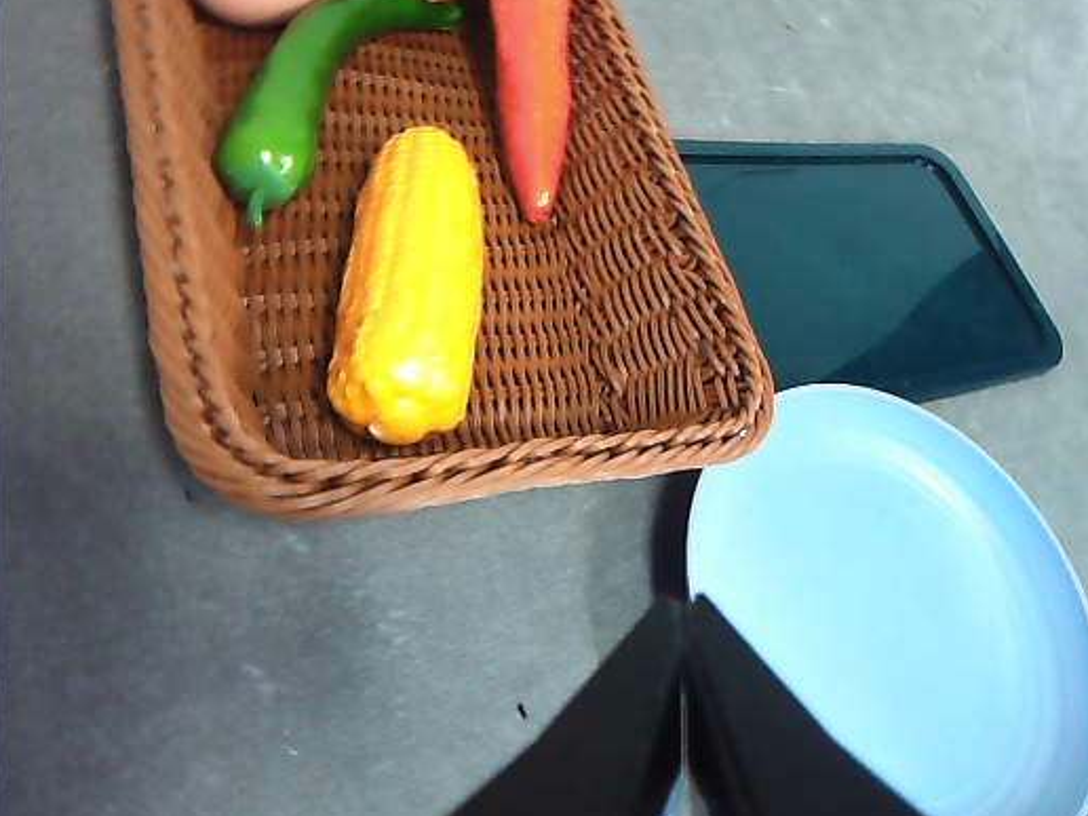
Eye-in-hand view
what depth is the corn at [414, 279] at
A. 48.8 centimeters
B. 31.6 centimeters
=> B
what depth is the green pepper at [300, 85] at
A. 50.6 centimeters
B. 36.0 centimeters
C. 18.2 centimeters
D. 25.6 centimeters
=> B
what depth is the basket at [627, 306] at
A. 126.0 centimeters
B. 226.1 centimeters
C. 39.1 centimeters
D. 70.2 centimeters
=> C
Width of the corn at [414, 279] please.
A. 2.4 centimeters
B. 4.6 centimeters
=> B
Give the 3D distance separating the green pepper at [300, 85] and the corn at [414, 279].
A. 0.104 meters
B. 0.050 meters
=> A
